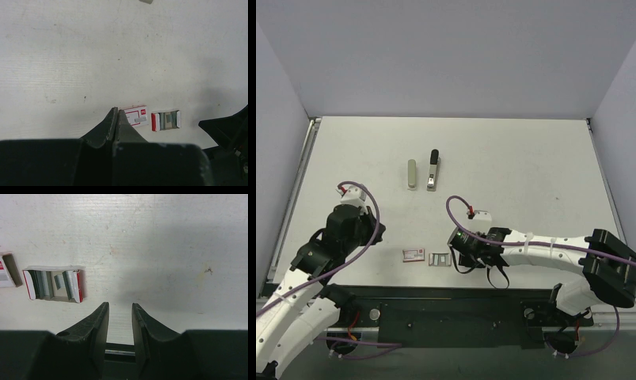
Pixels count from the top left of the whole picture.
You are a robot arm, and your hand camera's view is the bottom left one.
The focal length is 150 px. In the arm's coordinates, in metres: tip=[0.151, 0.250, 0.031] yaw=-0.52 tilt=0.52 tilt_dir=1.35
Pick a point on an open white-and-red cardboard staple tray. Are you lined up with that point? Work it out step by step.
Open white-and-red cardboard staple tray: pixel (29, 286)
Where the gripper would land: (124, 293)
Gap right in the image ≈ -0.113 m
Gap up in the image ≈ 0.007 m
Image right, in the arm's axes = (cos(yaw), sin(yaw)) = (cos(-0.52), sin(-0.52)) = (0.868, -0.497)
Image up, in the arm's axes = (-sin(yaw), cos(yaw)) = (0.497, 0.868)
Move = gap right * image right + gap up * image up = -0.113 * (0.868, -0.497) + 0.007 * (0.497, 0.868) = (-0.095, 0.062) m
Target = tip + move = (0.151, 0.250) + (-0.095, 0.062) = (0.056, 0.312) m
Distance to move = sqrt((-0.095)^2 + 0.062^2) = 0.113 m
Lined up (within 0.02 m)? 0.113 >= 0.02, so no
